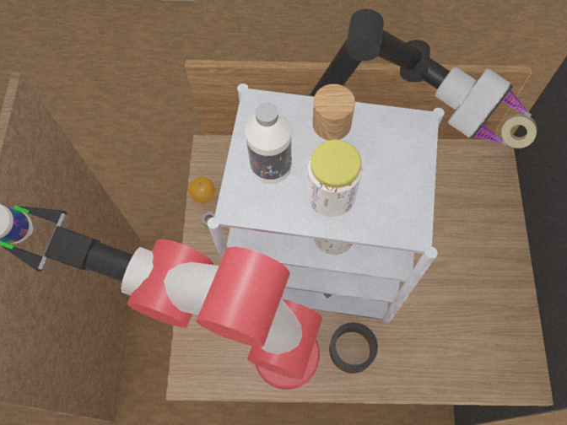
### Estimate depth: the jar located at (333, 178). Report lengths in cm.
74

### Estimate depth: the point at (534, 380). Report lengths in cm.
117

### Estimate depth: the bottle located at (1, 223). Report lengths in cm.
89

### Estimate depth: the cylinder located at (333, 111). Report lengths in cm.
84

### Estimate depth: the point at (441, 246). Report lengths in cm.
129

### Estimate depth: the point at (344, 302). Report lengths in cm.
124

